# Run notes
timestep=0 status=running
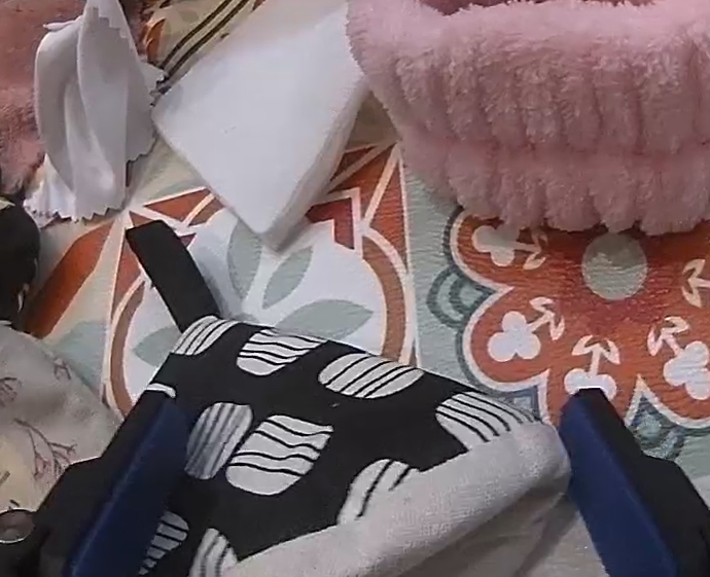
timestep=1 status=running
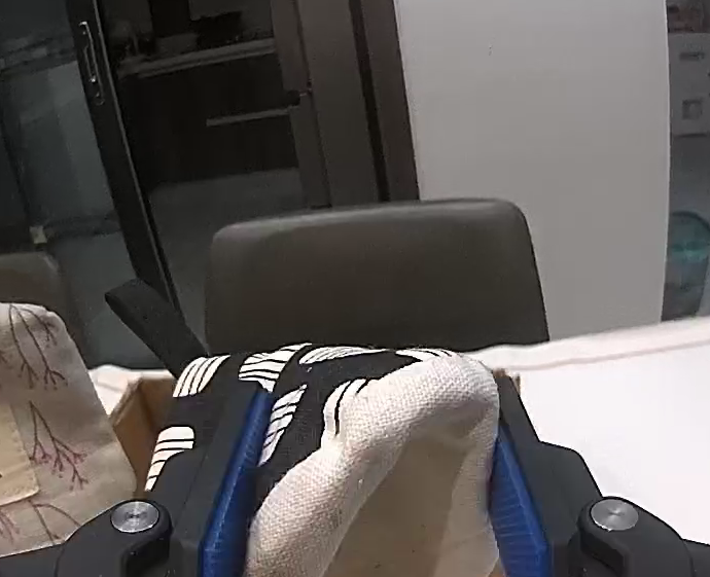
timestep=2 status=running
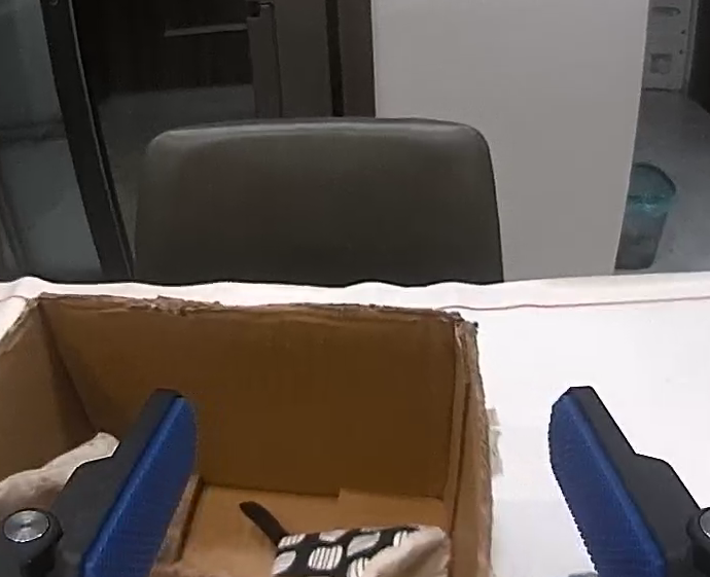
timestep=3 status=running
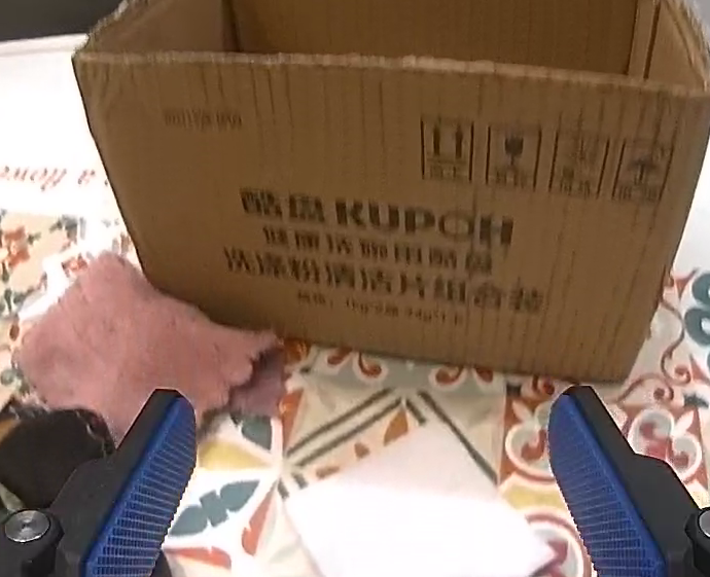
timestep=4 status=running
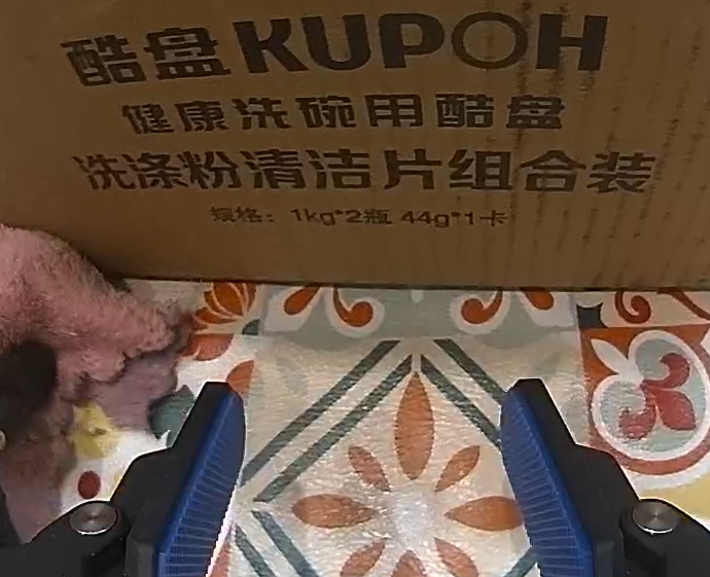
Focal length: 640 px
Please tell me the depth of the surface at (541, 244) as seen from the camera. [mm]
Somewhere near 149 mm.
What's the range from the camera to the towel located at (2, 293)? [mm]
It's roughly 158 mm from the lens.
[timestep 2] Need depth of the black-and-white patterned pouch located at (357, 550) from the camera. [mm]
The depth is 297 mm.
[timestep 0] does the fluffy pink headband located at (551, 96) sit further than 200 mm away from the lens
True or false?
false
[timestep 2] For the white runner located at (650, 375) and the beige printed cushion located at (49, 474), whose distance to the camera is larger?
The white runner, I'd say.
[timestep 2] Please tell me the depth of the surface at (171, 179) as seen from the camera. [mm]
Maybe 631 mm.
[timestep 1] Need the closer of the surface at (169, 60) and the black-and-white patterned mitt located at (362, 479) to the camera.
The black-and-white patterned mitt located at (362, 479).
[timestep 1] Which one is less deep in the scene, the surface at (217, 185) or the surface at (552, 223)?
the surface at (552, 223)
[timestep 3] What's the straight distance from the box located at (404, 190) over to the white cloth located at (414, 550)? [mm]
133 mm or so.
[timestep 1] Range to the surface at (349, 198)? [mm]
About 1642 mm.
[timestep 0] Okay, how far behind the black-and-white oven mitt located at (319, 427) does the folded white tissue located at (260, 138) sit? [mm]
Estimated 70 mm.
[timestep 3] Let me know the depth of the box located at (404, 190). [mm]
The depth is 215 mm.
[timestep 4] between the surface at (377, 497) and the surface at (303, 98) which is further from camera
The surface at (377, 497), it's more distant.
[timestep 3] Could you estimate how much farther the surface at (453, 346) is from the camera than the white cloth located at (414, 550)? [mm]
About 48 mm.
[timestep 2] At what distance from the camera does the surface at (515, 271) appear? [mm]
1541 mm from the camera.
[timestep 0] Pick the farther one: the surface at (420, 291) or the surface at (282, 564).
The surface at (420, 291) is more distant.
